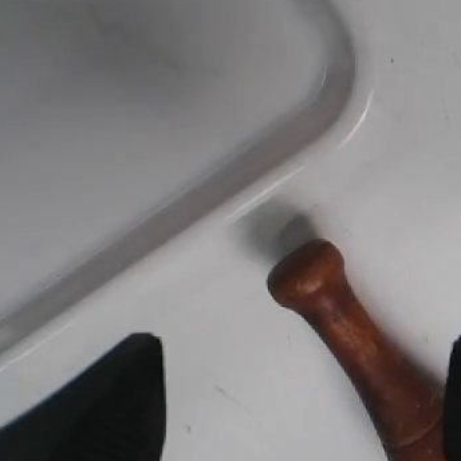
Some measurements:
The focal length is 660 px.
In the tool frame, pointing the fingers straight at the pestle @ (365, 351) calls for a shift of 0.019 m to the right and 0.030 m down.
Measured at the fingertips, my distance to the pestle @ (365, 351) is 0.081 m.
